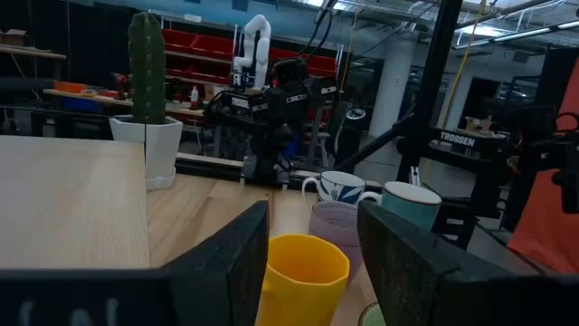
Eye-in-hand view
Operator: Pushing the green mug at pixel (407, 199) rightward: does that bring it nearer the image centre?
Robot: no
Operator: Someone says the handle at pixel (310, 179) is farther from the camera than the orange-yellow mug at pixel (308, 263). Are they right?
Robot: yes
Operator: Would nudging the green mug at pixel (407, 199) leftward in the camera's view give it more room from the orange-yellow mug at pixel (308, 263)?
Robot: no
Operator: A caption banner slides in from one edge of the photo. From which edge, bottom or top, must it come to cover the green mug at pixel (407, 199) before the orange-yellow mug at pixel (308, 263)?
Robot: top
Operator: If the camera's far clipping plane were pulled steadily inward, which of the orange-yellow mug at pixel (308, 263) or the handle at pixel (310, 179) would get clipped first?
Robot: the handle
